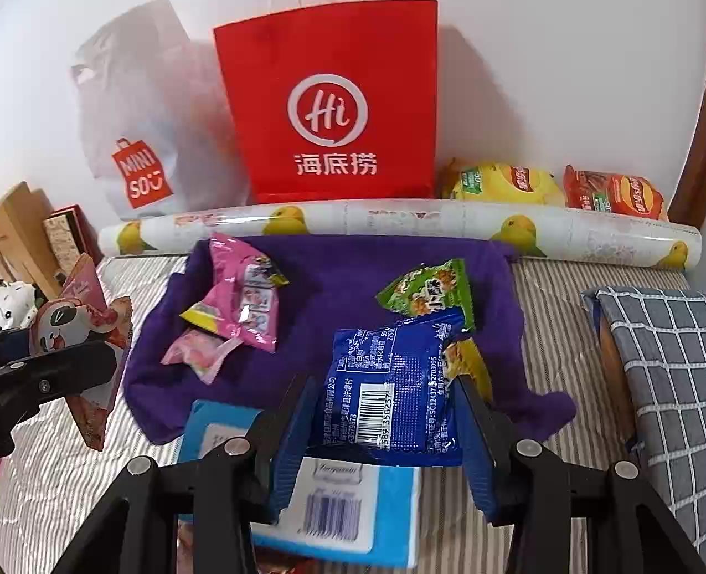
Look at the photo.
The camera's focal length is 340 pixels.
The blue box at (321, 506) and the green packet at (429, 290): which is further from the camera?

The green packet

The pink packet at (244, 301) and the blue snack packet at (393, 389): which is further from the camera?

The pink packet

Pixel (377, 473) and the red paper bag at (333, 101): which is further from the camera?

The red paper bag at (333, 101)

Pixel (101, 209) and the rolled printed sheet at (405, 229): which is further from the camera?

Pixel (101, 209)

